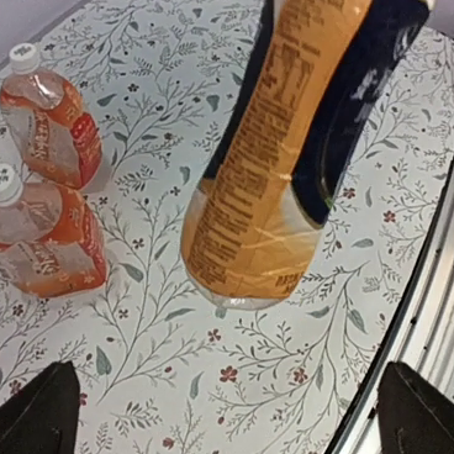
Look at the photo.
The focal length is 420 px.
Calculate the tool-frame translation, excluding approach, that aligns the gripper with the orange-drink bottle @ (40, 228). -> left: 15.8 cm / down: 9.5 cm
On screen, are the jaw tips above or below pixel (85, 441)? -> above
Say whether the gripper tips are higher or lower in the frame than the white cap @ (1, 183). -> lower
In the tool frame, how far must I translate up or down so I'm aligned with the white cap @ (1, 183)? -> down: 4.6 cm
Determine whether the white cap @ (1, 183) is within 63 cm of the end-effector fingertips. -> yes
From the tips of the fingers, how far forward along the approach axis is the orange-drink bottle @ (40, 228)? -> 21.4 cm
